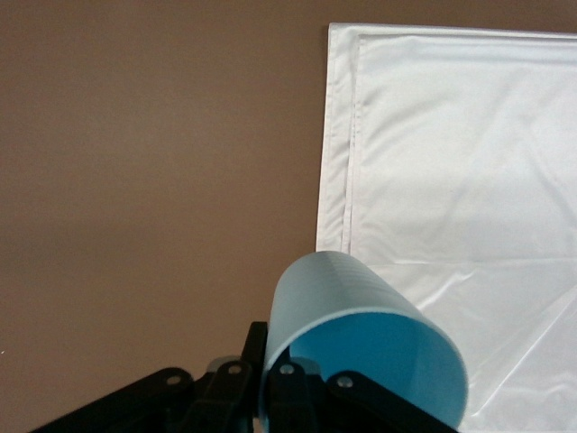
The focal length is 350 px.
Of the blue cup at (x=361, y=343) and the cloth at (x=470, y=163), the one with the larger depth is the cloth.
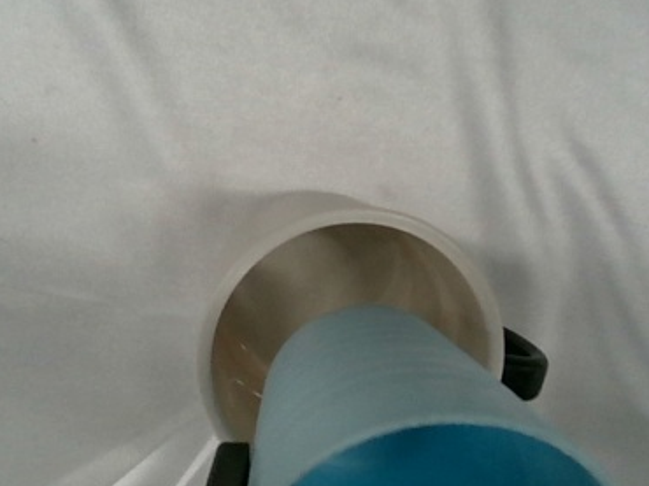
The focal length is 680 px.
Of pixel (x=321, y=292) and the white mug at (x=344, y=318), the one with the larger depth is pixel (x=321, y=292).
